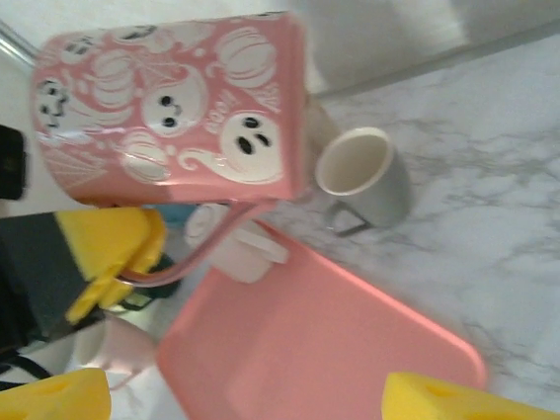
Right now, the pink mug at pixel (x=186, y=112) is 10.9 centimeters from the gripper tips.
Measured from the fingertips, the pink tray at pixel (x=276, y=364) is 38.9 centimeters away.
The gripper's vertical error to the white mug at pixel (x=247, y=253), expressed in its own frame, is 15.2 centimeters down.
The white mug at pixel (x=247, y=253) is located 40.5 centimeters from the end effector's fingertips.
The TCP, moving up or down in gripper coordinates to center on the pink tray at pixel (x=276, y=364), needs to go 25.6 centimeters down.
